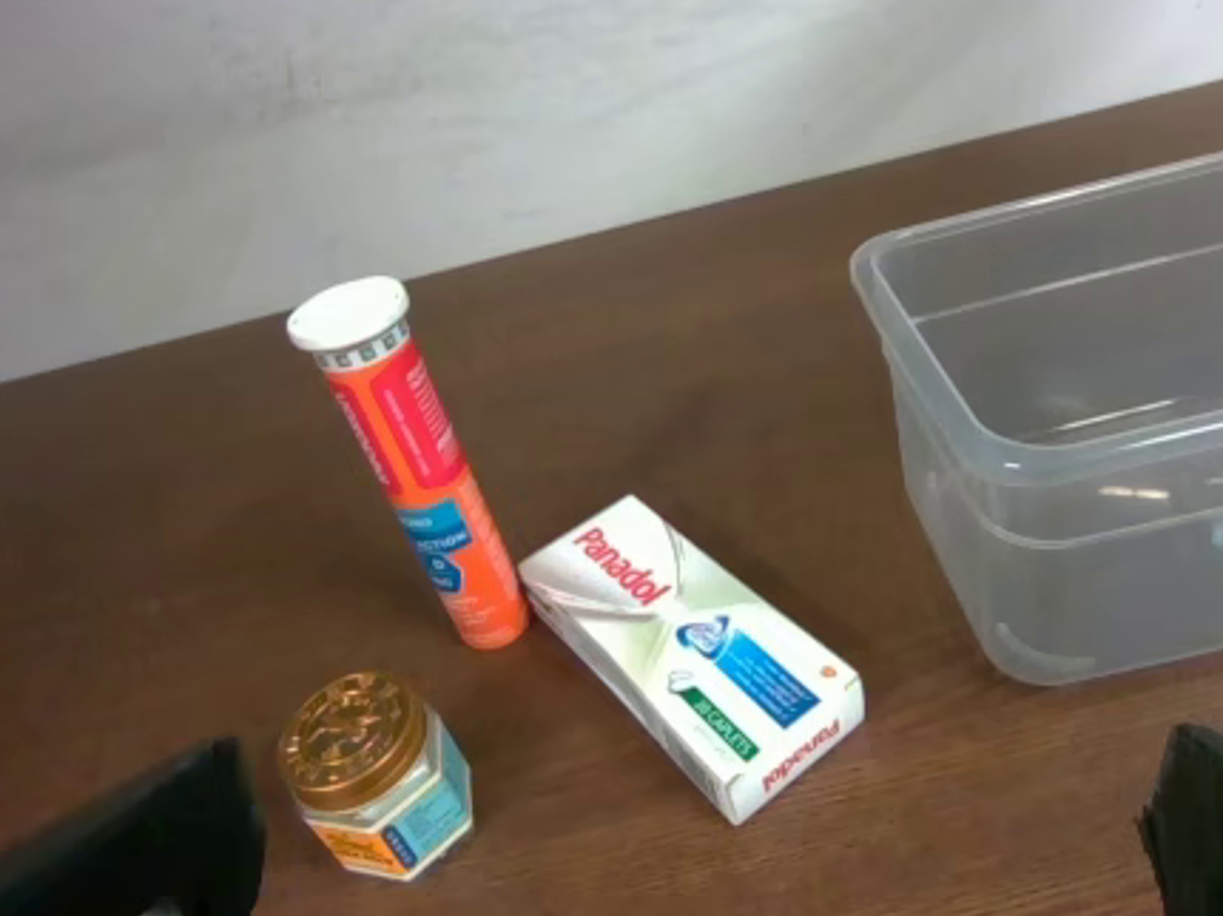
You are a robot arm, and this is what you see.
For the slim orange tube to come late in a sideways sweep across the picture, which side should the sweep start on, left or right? Right.
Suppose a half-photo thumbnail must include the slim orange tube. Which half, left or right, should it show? Left.
